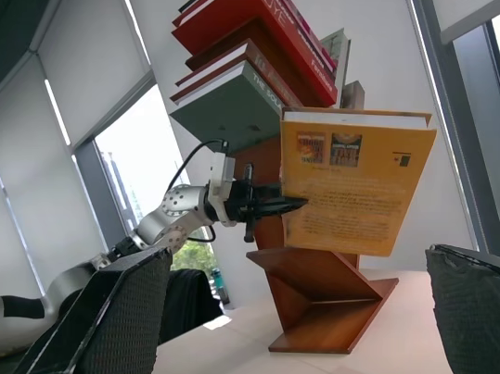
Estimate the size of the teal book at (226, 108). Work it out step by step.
Real span ≈ 11.7 cm
Opposite edges: (208, 80), (249, 145)
Span in the image = √((249 − 208)² + (145 − 80)²) = 77 px
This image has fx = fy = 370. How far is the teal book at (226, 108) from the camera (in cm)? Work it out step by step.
Depth = focal length × real span ÷ span in the image = 370 × 11.7 ÷ 77 = 56.2 cm
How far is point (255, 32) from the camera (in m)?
0.556
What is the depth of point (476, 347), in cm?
7.7
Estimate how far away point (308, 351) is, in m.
0.580
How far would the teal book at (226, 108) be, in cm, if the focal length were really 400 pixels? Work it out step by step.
Depth = focal length × real span ÷ span in the image = 400 × 11.7 ÷ 77 = 60.8 cm
